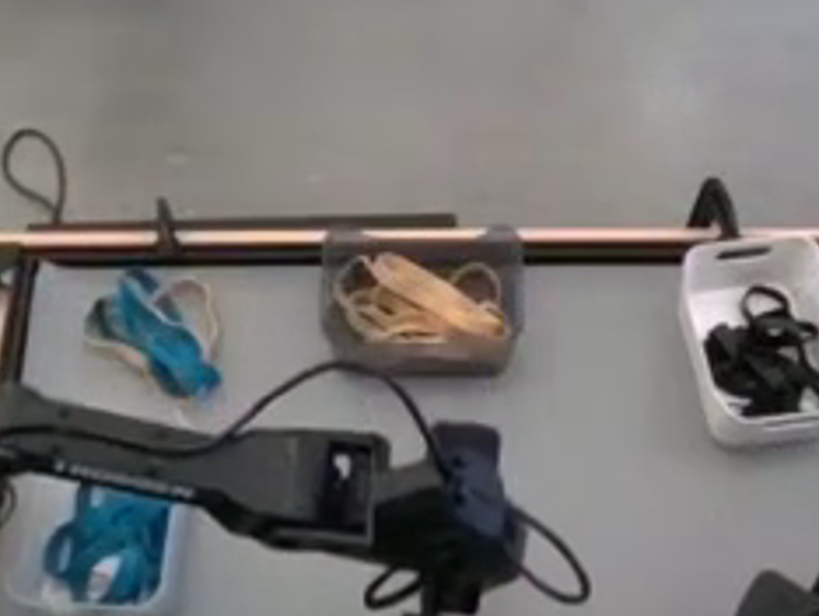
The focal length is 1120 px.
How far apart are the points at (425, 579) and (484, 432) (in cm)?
12.3
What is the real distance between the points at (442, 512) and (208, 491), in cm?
15.1
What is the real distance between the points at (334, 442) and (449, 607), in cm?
17.6
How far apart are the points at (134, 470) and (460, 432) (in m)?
0.28
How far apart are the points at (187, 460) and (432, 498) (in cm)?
15.9
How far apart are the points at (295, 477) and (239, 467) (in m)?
0.04
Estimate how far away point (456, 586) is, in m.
0.85
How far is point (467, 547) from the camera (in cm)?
81.0
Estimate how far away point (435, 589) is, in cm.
85.8
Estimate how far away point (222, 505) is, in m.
0.72
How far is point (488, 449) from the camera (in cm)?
86.3
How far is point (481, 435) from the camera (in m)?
0.86
